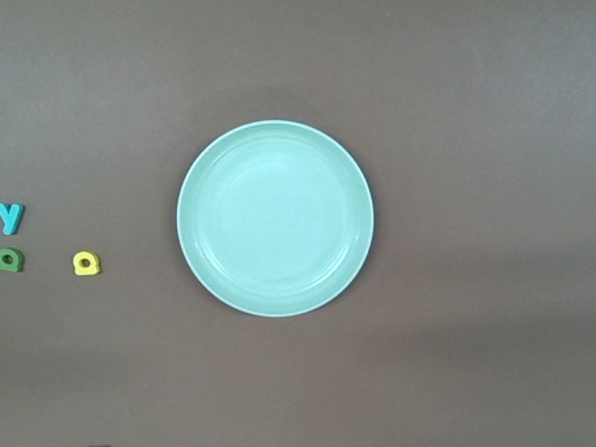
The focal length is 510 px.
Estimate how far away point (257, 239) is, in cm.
53.3
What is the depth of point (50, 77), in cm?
49.7
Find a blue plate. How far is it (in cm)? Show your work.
Location: (276, 205)
Endpoints: (275, 120), (275, 316)
Apparent size = 316 - 120 = 196 px
Real size: about 19.9 cm
Depth = focal length * real size / apparent size = 510 * 19.9 / 196 = 51.8 cm
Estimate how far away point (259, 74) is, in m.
0.499
